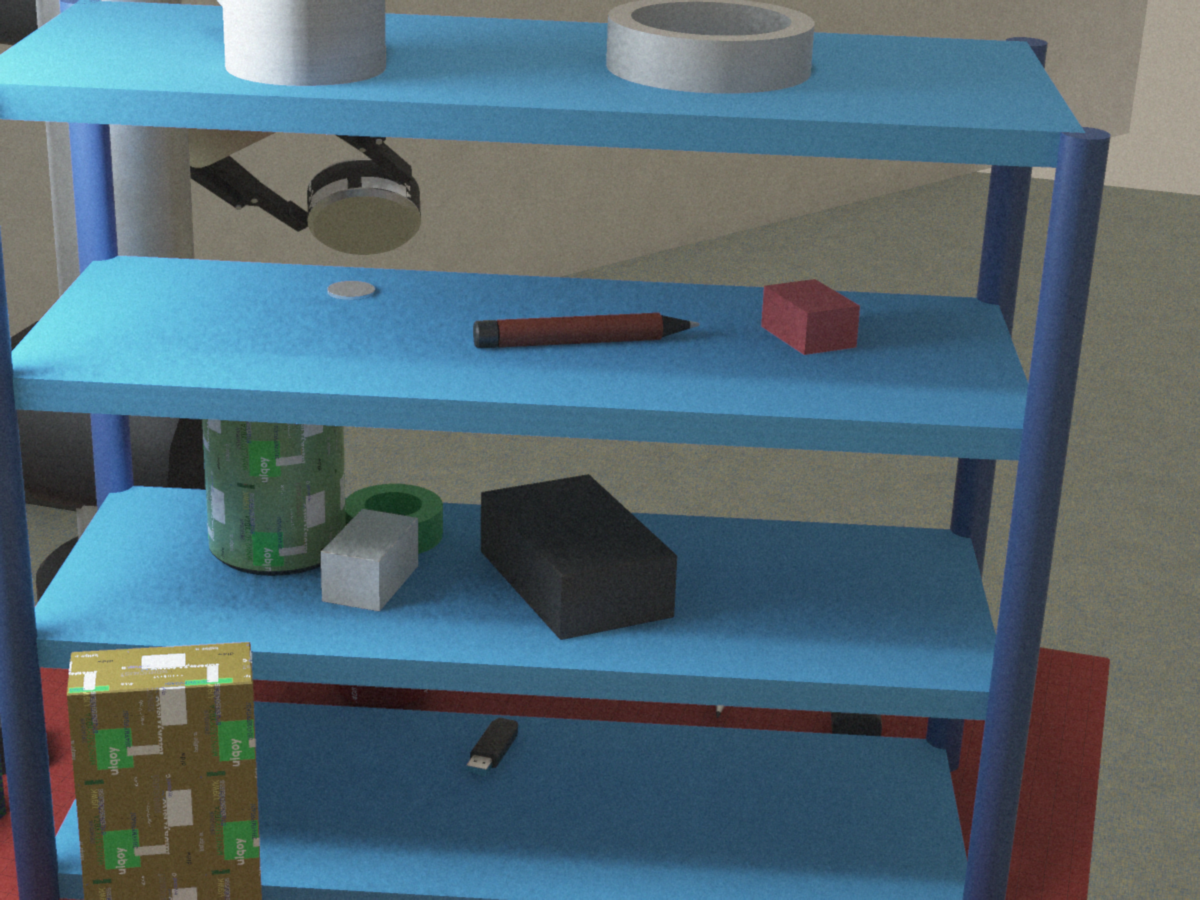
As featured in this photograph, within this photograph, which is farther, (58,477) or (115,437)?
(58,477)

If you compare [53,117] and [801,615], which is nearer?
[53,117]

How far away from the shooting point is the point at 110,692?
3.035ft

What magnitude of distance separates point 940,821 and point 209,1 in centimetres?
306.7

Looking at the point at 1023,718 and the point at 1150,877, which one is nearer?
the point at 1023,718

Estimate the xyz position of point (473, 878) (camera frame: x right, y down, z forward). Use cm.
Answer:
(-6.7, 22.7, 107.0)

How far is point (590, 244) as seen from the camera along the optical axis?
473.8cm

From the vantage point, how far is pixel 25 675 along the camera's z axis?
39.57 inches

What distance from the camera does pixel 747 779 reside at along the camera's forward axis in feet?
3.826

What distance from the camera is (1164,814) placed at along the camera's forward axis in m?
2.745

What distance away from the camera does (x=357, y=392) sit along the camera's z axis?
94.7cm

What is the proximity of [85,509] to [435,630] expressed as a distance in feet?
1.208

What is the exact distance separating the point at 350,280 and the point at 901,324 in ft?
0.969

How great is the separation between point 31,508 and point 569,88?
9.067 ft

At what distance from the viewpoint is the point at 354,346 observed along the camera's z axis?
100.1 cm

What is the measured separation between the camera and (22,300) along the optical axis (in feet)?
12.456

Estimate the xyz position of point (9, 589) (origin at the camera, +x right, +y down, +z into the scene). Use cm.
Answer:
(-28.7, 6.8, 98.4)

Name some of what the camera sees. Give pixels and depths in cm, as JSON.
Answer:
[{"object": "can", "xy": [362, 208], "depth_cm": 150.2}, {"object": "marker", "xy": [576, 330], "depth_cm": 100.6}]
